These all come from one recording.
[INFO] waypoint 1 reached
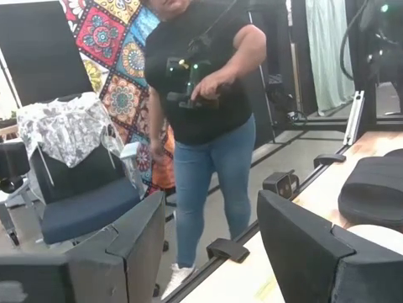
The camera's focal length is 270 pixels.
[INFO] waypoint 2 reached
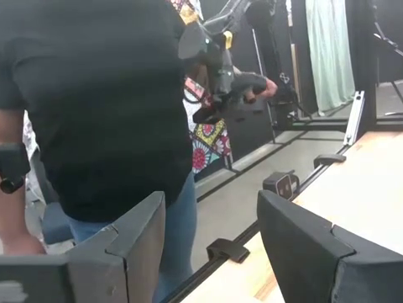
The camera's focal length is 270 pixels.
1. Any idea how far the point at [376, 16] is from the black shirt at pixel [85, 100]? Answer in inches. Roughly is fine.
27 inches
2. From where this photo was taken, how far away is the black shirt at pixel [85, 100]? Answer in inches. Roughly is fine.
18 inches
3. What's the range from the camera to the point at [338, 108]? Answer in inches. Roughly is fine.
146 inches
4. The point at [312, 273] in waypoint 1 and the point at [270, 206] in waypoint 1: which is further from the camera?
The point at [270, 206] in waypoint 1
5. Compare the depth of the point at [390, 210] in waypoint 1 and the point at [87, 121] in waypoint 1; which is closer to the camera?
The point at [390, 210] in waypoint 1
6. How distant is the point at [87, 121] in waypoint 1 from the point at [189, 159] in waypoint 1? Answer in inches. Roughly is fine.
33 inches
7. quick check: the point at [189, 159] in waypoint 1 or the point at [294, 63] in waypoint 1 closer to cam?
The point at [189, 159] in waypoint 1
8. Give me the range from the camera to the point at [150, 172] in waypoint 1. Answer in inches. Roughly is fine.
90 inches
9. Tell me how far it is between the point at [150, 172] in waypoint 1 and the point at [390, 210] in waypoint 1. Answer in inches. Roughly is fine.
80 inches
